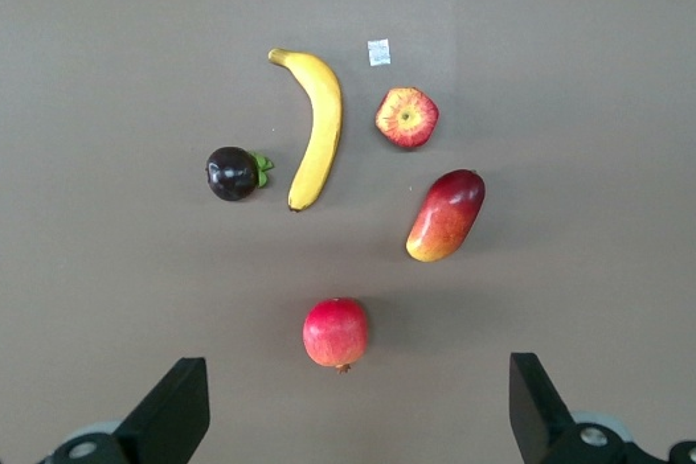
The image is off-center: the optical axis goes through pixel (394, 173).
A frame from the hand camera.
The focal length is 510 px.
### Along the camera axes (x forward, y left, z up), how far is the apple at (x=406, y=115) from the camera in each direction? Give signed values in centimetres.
(56.2, -1.4, 6.3)

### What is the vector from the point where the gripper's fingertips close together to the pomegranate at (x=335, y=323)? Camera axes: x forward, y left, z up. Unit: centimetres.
(42.2, 5.7, -10.9)

